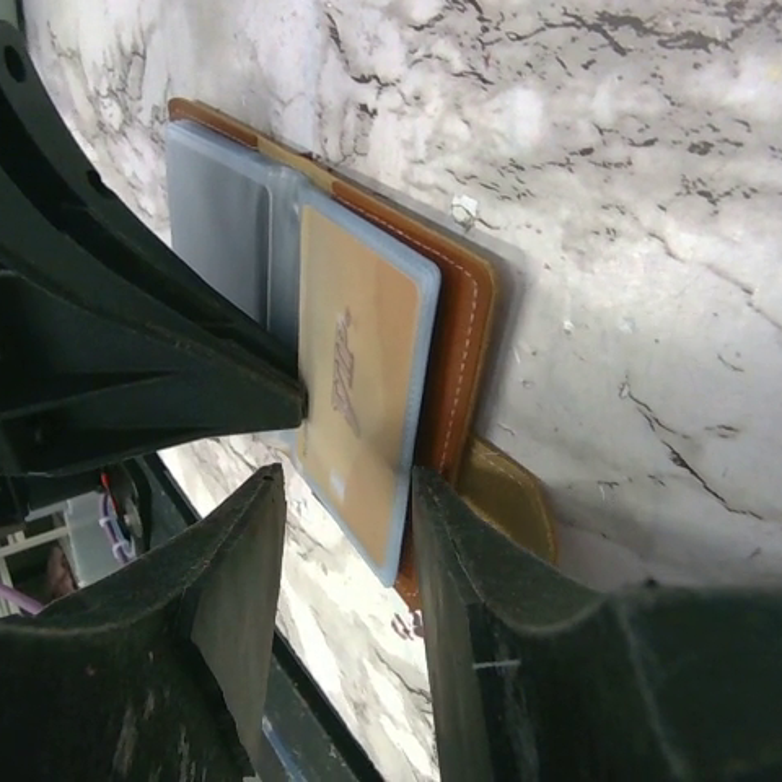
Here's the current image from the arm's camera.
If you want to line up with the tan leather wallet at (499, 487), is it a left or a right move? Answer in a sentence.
Relative to the gripper, the tan leather wallet at (499, 487) is on the right.
